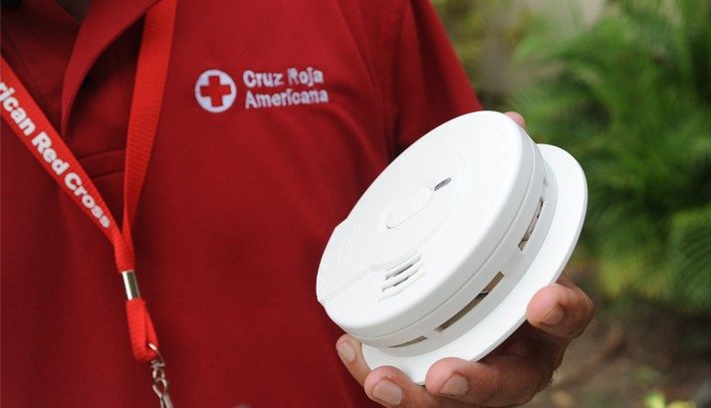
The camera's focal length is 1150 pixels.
The embroidered logo @ column 215, row 91 and the circular plastic housing @ column 452, row 243 differ in depth, and the closer of them is the circular plastic housing.
In this image, the depth of the surface at column 54, row 16 is roughly 23.8 inches.
With the smoke detector vent slot @ column 472, row 303 set to zero depth, the surface at column 282, row 218 sits at 3.8 inches.
Judging by eye, the surface at column 16, row 80 is 23.3 inches from the camera.
Measured point to point, the circular plastic housing @ column 452, row 243 and the embroidered logo @ column 215, row 91 are 6.9 inches apart.
The surface at column 0, row 310 is at a depth of 23.6 inches.
